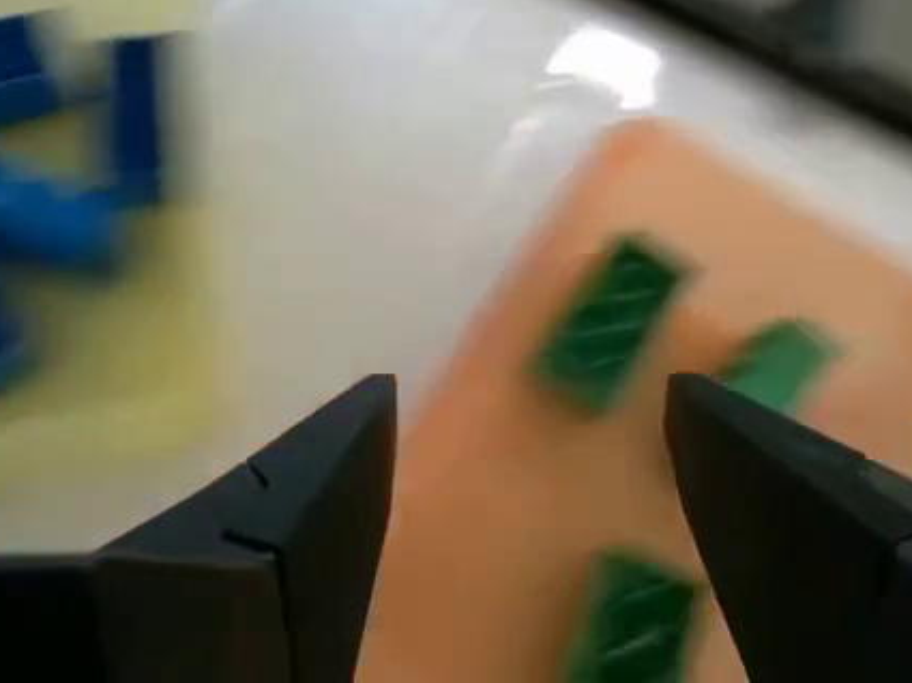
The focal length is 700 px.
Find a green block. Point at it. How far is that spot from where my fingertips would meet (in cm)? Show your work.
Where the fingertips would meet: at (551, 409), depth ~ 10.9 cm
Green block: at (627, 651), depth ~ 20.1 cm
Ahead = object depth - fingertip depth = 20.1 - 10.9 = 9.2 cm
Right of the fingertips ~ 3.1 cm
Down from the fingertips ~ 8.6 cm
Total distance = sqrt(ahead**2 + right**2 + down**2) = sqrt(9.2**2 + 3.1**2 + 8.6**2) = 13.0 cm
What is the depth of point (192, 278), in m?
0.260
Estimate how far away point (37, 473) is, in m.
0.223
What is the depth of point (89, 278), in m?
0.241
